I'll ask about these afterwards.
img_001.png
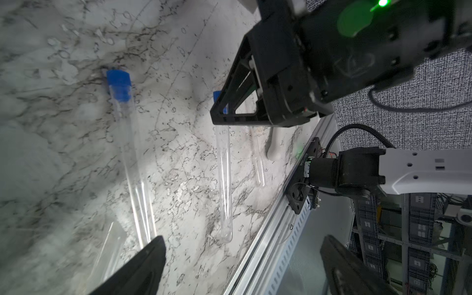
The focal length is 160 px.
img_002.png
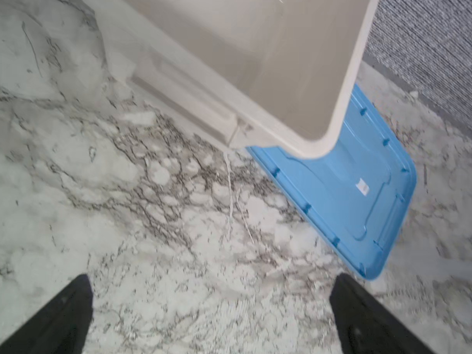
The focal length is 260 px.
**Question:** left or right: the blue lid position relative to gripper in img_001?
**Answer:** left

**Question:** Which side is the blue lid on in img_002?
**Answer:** right

